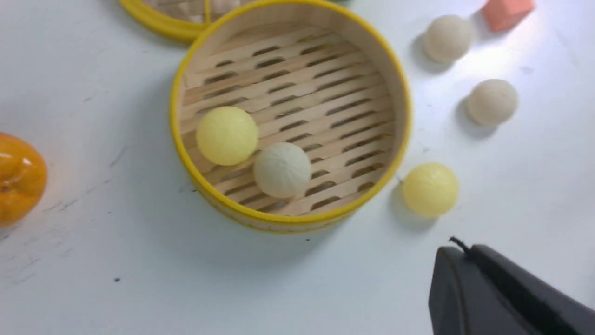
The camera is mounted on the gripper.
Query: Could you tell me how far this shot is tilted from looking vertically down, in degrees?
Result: 18
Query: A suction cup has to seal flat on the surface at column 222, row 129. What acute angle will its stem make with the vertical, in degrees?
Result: 3
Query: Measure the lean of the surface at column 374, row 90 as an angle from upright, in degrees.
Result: 81
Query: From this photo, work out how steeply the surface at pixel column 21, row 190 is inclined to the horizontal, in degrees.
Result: 59
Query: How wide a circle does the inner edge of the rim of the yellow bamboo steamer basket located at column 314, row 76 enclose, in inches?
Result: 8.3
